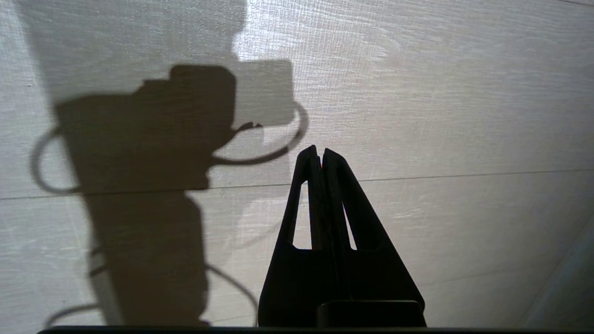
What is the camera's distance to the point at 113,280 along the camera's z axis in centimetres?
30.2

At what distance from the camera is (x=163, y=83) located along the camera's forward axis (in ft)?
0.75

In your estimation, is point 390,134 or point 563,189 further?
point 563,189

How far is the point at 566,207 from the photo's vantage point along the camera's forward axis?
1.680 ft

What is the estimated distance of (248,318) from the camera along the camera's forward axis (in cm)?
38.4

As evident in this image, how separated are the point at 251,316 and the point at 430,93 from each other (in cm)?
34.6

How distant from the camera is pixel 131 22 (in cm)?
20.3

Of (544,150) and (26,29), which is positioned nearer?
(26,29)

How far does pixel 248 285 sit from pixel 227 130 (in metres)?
0.20

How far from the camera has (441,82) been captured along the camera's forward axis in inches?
11.96

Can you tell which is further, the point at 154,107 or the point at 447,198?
the point at 447,198

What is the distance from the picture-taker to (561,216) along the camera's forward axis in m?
0.52

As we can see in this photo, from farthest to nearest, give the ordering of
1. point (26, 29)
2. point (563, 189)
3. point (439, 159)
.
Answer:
1. point (563, 189)
2. point (439, 159)
3. point (26, 29)

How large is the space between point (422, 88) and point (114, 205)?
31.2 centimetres

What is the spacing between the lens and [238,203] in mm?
301

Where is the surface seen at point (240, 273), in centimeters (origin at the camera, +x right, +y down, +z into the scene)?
(-6.6, 12.6, 35.0)

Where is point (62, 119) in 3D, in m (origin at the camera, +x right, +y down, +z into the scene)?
(-0.173, -0.034, 0.220)

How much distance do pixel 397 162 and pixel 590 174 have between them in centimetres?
40.2

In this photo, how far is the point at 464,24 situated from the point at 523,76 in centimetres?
11.7

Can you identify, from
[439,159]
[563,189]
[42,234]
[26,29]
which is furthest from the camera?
[563,189]

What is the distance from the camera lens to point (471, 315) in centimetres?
61.1

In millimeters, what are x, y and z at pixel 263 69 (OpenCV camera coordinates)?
(-27, -79, 246)

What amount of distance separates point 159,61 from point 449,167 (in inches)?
13.29
